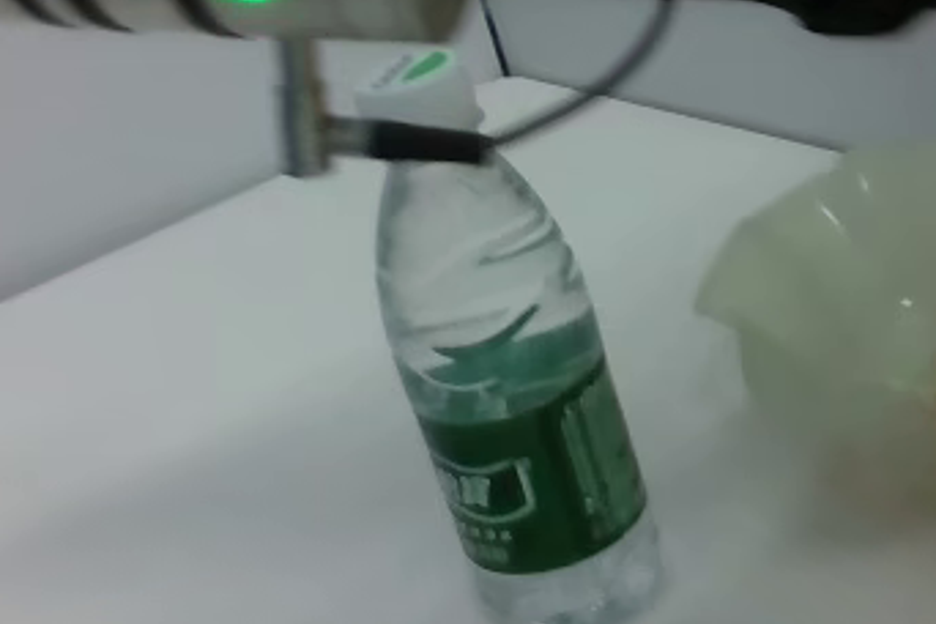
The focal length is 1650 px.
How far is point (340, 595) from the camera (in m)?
0.555
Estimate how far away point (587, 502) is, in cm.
48.0
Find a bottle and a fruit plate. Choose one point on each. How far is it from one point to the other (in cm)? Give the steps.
Bottle: pixel (491, 321), depth ≈ 45.8 cm
Fruit plate: pixel (830, 286), depth ≈ 59.8 cm
Difference across the image ≈ 11.5 cm
Depth difference = 59.8 - 45.8 = 14.0 cm
Straight-line distance = sqrt(difference across the image^2 + depth difference^2) = sqrt(11.5^2 + 14.0^2) = 18.1 cm
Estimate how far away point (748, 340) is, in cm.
54.4
